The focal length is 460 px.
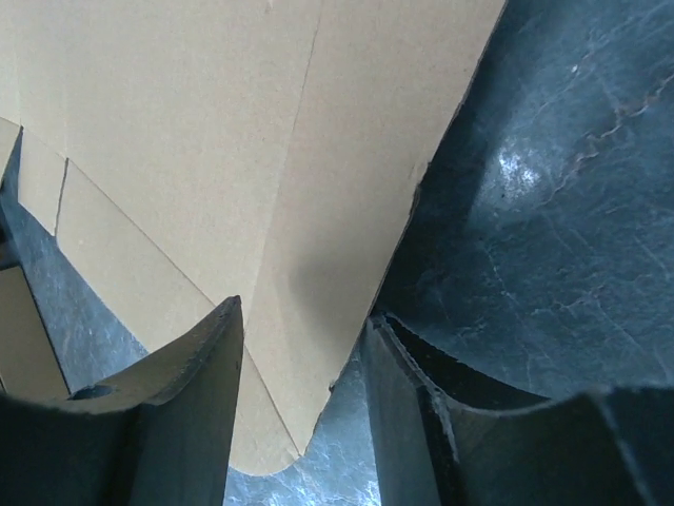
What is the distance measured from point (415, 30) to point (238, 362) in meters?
0.10

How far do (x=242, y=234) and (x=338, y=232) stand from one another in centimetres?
5.2

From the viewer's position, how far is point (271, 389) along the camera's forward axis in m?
0.20

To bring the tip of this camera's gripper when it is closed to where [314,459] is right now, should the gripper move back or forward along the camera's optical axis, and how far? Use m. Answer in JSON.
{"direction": "forward", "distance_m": 0.053}

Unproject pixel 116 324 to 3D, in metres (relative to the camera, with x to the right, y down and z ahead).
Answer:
(-0.173, 0.056, 0.344)

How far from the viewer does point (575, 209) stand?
0.339 feet

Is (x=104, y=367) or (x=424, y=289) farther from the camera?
(x=104, y=367)

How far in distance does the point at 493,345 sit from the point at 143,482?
0.10 meters

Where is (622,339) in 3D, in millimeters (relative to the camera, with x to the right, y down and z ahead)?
(63, 19, 104)

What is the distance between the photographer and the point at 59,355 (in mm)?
529

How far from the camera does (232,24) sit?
157mm

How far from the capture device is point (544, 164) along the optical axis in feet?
0.35

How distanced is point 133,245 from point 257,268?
0.360ft

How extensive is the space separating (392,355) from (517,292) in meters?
0.04

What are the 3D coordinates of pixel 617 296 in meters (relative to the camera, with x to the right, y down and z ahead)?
(0.061, 0.009, 0.103)

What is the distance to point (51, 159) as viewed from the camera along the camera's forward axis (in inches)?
11.41

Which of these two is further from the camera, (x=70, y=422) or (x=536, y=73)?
(x=536, y=73)

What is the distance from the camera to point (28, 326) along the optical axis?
1.753 ft

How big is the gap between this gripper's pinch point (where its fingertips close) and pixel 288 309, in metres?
0.03

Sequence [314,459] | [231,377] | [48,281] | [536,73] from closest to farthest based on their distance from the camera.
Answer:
[536,73]
[231,377]
[314,459]
[48,281]

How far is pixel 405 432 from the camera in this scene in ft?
0.28

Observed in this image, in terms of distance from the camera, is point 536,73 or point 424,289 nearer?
point 536,73

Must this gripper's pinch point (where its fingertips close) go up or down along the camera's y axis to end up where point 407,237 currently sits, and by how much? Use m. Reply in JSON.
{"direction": "up", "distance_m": 0.022}

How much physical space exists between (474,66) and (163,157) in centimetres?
15.0

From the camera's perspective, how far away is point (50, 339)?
0.54 meters

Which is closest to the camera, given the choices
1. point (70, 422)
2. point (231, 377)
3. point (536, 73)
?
point (70, 422)

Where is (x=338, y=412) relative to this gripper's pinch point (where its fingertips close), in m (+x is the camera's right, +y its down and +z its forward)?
(0.013, 0.046, 0.033)
